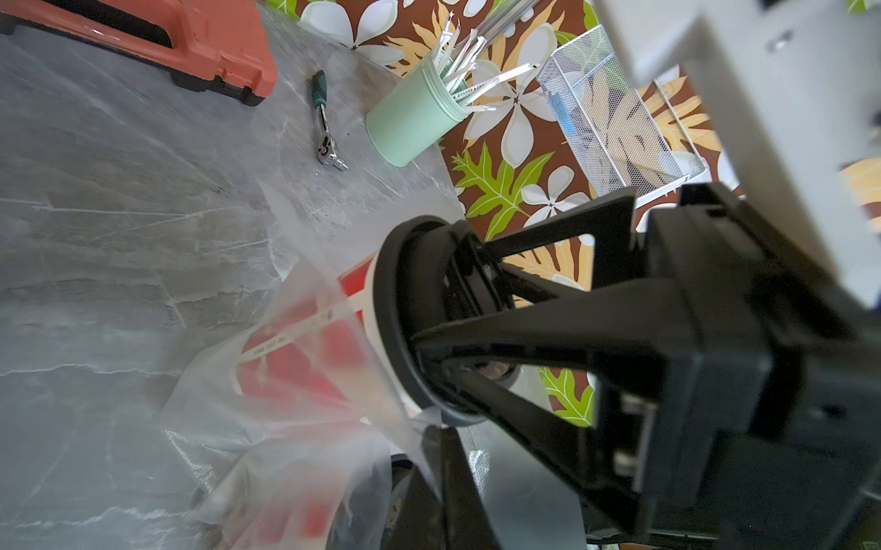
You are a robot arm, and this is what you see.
- right or left: where does the orange toolbox at (203,39) have to go to get to the green cup?
[A] right [B] left
- [A] right
- In comparison to the green cup, how is the orange toolbox at (203,39) placed relative to the camera: farther or closer?
[A] farther [B] closer
- [B] closer
